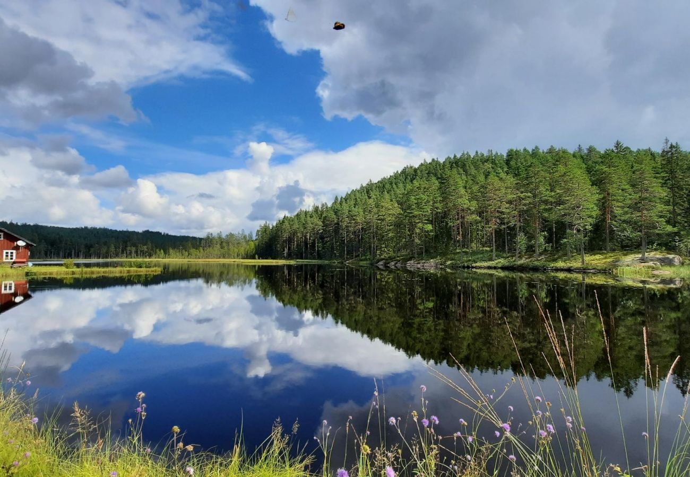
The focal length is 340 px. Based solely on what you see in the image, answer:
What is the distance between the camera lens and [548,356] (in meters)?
10.7

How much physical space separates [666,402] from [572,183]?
51945mm

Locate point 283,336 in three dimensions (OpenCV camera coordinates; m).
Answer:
(-2.65, 4.26, 14.78)

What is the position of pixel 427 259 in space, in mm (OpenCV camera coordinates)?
(17435, 4429, 72125)

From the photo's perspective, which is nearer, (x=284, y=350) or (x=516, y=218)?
(x=284, y=350)

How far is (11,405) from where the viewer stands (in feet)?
18.6

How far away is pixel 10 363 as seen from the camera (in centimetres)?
1030

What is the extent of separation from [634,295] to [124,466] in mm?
28821

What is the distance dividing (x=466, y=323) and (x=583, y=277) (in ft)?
93.9

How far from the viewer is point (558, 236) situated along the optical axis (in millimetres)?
64562

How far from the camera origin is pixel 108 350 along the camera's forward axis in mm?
12727

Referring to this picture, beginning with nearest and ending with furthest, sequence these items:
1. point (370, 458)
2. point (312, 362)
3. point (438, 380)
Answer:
point (370, 458)
point (438, 380)
point (312, 362)

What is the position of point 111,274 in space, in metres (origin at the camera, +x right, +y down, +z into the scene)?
(-33.09, 5.08, 48.44)

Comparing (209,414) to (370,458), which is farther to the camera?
(209,414)

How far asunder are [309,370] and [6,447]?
7.35m

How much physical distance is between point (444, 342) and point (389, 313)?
21.1 ft

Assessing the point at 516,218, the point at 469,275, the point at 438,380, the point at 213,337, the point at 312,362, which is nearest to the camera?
the point at 438,380

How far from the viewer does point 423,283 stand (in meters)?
35.2

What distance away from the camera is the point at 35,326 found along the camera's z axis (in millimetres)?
15422

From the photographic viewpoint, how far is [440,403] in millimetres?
7988

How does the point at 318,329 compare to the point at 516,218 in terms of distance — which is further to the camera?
the point at 516,218

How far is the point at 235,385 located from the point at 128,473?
5890mm

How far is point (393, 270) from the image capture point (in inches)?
2464
